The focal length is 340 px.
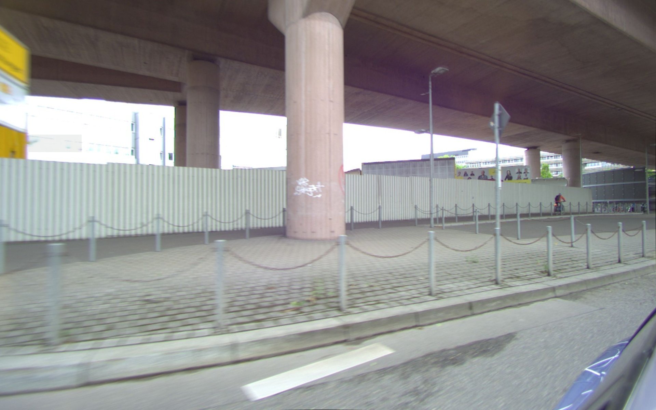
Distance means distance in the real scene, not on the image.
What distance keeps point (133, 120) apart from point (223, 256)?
59150 millimetres

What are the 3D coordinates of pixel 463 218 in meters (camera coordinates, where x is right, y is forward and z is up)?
(8.38, 20.30, -0.98)

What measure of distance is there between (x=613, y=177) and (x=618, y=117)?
58.0 feet

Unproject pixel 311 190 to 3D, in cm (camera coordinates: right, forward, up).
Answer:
(-39, 1057, 33)

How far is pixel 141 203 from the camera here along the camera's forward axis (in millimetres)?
12556

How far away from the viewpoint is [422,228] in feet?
45.3

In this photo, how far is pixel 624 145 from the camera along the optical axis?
4710 cm

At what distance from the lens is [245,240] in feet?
33.4

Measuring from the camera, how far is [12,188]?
10.5 meters

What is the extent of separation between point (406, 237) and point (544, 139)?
42.6m

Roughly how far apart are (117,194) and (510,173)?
32252 millimetres

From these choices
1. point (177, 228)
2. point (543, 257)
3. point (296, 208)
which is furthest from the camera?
point (177, 228)

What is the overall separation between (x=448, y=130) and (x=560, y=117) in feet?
43.3

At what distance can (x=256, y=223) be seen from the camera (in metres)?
14.9

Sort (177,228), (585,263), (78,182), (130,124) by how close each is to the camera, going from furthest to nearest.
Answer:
1. (130,124)
2. (177,228)
3. (78,182)
4. (585,263)

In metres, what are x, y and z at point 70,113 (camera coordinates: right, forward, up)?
(-39.45, 52.96, 13.16)

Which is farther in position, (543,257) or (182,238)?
(182,238)

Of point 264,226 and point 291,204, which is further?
point 264,226

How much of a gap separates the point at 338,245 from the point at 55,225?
30.9 ft

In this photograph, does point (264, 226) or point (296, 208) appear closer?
point (296, 208)

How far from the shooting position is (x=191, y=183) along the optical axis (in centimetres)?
1349

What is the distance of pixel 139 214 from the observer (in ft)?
40.9

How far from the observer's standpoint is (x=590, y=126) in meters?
42.5
